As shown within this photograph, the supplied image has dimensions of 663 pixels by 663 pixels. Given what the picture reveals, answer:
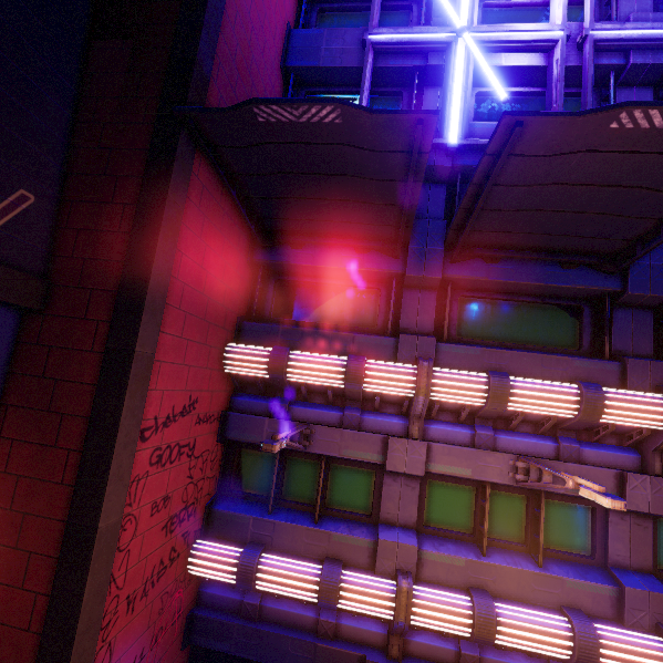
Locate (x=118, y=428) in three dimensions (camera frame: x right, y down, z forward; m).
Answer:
(-3.07, 1.41, 5.02)

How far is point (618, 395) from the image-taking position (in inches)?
297

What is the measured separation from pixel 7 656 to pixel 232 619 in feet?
15.1

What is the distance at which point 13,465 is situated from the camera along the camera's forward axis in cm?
531

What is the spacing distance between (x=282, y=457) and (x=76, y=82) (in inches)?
348

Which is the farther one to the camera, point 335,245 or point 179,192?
point 335,245

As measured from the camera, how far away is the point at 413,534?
323 inches

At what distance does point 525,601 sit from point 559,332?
614 cm

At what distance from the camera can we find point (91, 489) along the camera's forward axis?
16.1ft

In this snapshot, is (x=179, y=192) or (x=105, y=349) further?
(x=179, y=192)

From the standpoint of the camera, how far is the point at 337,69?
34.1 feet

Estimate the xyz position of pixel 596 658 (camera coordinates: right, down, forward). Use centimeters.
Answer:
(498, 617, 670)

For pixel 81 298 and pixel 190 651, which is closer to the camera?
pixel 81 298

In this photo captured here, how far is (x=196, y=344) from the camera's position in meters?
7.28

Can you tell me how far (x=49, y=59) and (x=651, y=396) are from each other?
12851mm

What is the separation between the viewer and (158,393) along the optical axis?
615cm

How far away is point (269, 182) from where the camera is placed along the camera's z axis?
24.2ft

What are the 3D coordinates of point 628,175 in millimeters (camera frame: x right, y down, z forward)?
(4799, -2525, 5886)

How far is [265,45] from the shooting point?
9.18m

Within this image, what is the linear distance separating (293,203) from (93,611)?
7.96m

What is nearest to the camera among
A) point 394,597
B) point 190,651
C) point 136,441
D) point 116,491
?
point 116,491

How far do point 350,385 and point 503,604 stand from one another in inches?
214

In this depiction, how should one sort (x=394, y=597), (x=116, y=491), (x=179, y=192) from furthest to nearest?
(x=394, y=597) → (x=179, y=192) → (x=116, y=491)
